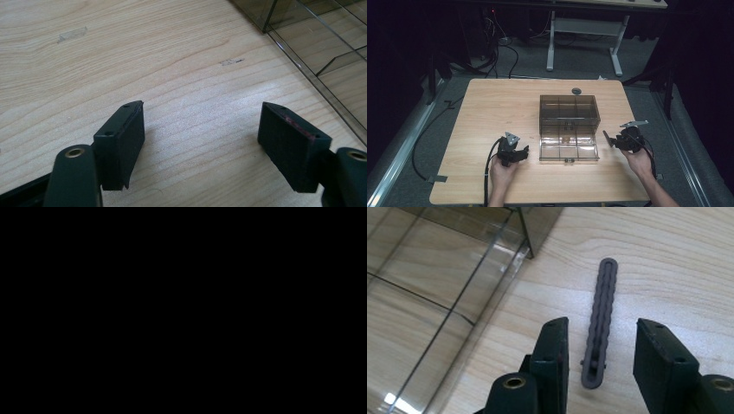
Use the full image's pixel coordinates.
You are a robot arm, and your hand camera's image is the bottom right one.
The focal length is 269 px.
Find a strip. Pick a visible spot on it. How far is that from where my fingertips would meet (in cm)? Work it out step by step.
Where the fingertips would meet: pixel (601, 346), depth: about 11.2 cm
Strip: pixel (600, 318), depth: about 14.9 cm
Ahead = object depth - fingertip depth = 14.9 - 11.2 = 3.7 cm
Right of the fingertips: about 0.2 cm
Down from the fingertips: about -1.4 cm
Total distance = sqrt(ahead^2 + right^2 + down^2) = sqrt(3.7^2 + 0.2^2 + (-1.4)^2) = 4.0 cm
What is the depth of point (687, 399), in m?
0.074
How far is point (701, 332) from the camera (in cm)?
15.3
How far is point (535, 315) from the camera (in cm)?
15.7
